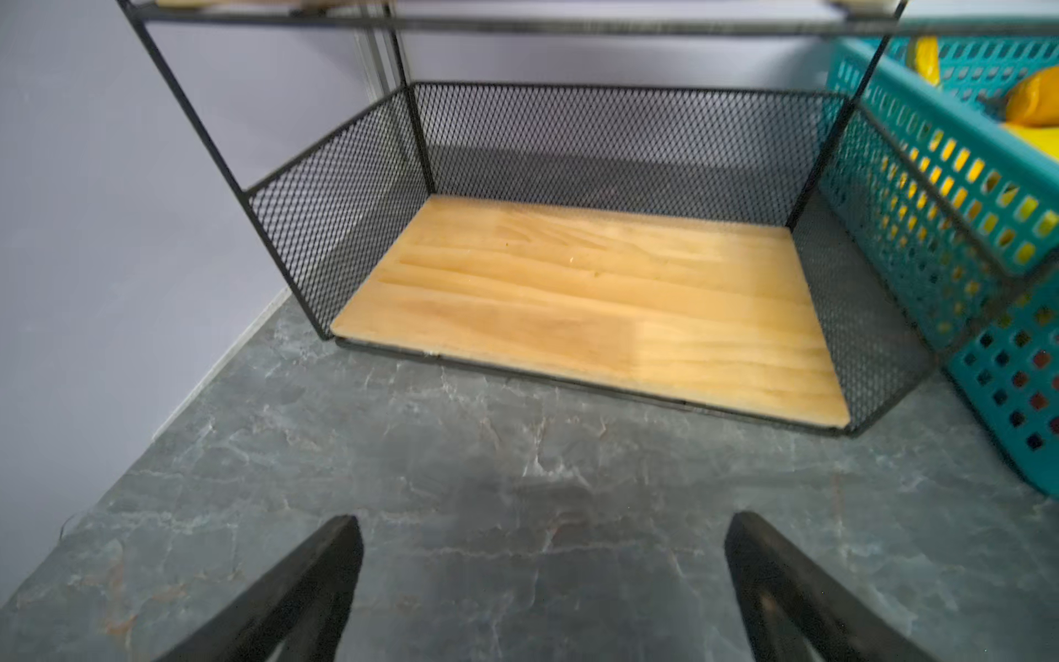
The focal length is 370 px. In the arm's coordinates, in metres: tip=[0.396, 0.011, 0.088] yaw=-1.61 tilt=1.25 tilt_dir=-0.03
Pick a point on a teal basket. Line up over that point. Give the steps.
Teal basket: pixel (939, 256)
Where the gripper would land: (539, 608)
Offset right in the picture ≈ 0.219 m
Offset up in the picture ≈ 0.132 m
Picture right, in the arm's axes = (cos(yaw), sin(yaw)) = (cos(-1.61), sin(-1.61)) = (-0.039, -0.999)
Picture up, in the arm's axes = (-sin(yaw), cos(yaw)) = (0.999, -0.039)
Move = offset right · picture right + offset up · picture up = 0.219 · (-0.039, -0.999) + 0.132 · (0.999, -0.039) = (0.123, -0.224) m
New position = tip + move = (0.396, 0.011) + (0.123, -0.224) = (0.519, -0.213) m
Length of the move = √(0.123² + (-0.224)²) = 0.256 m
Lined up already (within 0.02 m)? 0.256 ≥ 0.02, so no
